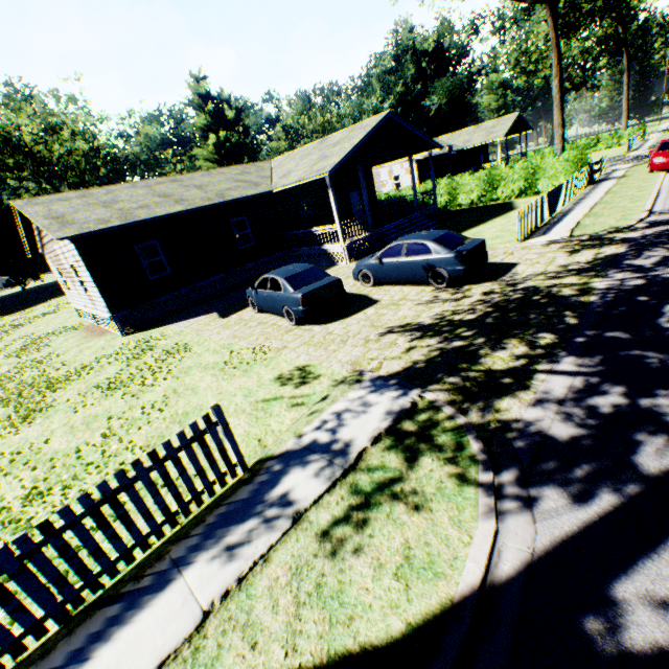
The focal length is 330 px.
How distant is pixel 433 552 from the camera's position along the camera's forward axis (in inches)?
137

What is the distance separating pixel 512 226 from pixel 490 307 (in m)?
10.5

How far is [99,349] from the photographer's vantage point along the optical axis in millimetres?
14141

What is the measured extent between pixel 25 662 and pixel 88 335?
17.0 m

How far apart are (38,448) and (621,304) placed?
1342cm

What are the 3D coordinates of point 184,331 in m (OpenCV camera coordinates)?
(-6.06, -0.11, 13.52)

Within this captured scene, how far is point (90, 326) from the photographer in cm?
1906

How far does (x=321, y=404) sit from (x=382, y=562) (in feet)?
10.5

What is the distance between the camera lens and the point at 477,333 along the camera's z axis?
7.49 m

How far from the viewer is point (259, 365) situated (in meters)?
8.91

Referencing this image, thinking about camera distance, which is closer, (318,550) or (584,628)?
(584,628)

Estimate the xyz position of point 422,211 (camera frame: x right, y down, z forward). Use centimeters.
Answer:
(581, -807, 2198)

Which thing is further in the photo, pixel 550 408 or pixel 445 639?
pixel 550 408

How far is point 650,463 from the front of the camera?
12.7 ft

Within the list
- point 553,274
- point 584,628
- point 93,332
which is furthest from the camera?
point 93,332

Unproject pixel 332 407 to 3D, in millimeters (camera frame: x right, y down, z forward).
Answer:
(-29, 1354, 6234)

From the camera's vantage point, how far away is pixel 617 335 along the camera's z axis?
20.6ft

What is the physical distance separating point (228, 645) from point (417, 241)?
414 inches

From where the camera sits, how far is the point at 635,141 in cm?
3684

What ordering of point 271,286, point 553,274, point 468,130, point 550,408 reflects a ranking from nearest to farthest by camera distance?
point 550,408
point 553,274
point 271,286
point 468,130

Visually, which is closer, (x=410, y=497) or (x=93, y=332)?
(x=410, y=497)

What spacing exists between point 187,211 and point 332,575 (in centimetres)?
1571

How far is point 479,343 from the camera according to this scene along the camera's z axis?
7.11 m
